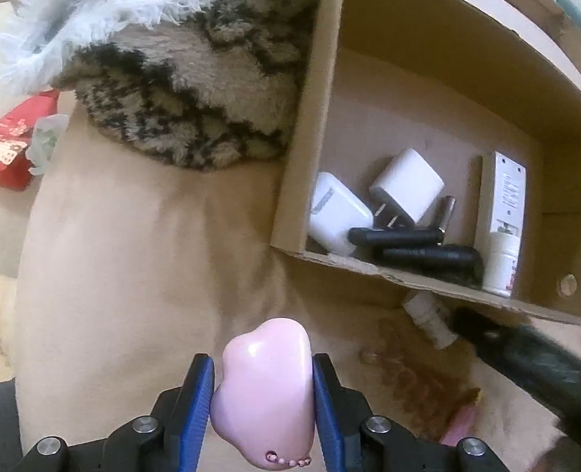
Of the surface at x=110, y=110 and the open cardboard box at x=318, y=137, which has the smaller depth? Of the surface at x=110, y=110 and the open cardboard box at x=318, y=137, the shallower in depth is the open cardboard box at x=318, y=137.
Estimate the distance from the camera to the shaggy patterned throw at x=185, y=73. From the viewpoint of this photo, the shaggy patterned throw at x=185, y=73 is 18.6 centimeters away.
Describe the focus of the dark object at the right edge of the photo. blurry, out of focus
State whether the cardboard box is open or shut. open
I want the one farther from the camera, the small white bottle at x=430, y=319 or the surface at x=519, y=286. Between the small white bottle at x=430, y=319 and the surface at x=519, y=286, the object deeper in the scene is the surface at x=519, y=286.
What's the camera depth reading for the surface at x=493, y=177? The surface at x=493, y=177 sits 24.3 centimeters from the camera.
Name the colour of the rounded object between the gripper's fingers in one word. pink
